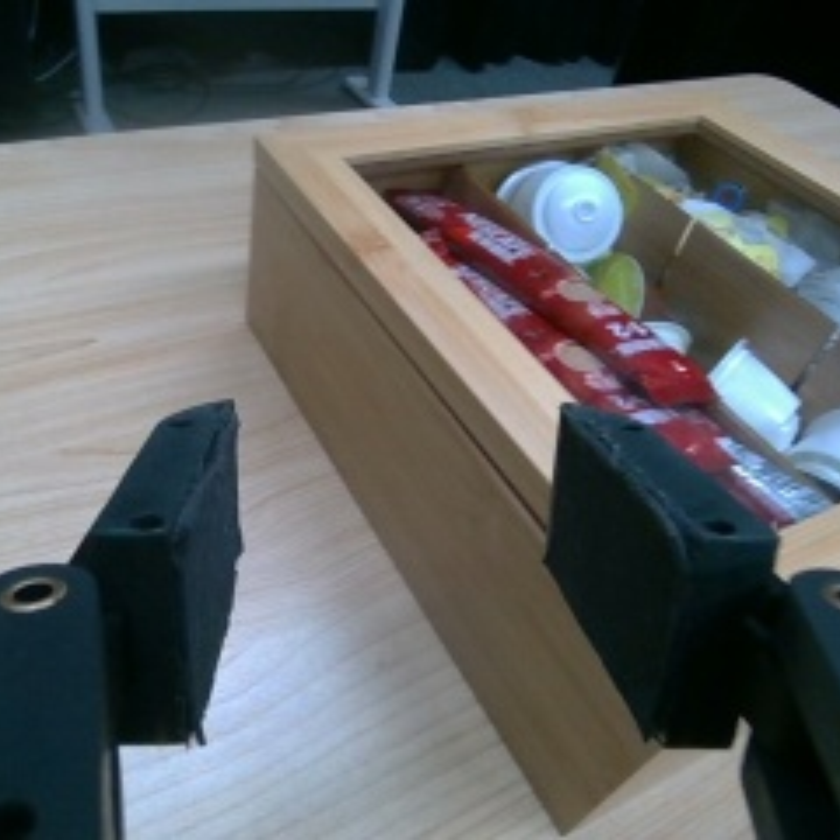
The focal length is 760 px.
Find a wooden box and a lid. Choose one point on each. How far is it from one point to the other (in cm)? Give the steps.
Wooden box: at (428, 397), depth ≈ 21.0 cm
Lid: at (575, 201), depth ≈ 29.1 cm
Gap in the image plane ≈ 10.4 cm
Depth gap = 29.1 − 21.0 = 8.1 cm
Total distance = √(gap in the image plane² + depth gap²) = √(10.4² + 8.1²) = 13.2 cm
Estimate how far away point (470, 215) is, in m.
0.282
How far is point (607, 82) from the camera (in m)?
2.224
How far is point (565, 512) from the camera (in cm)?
9.5
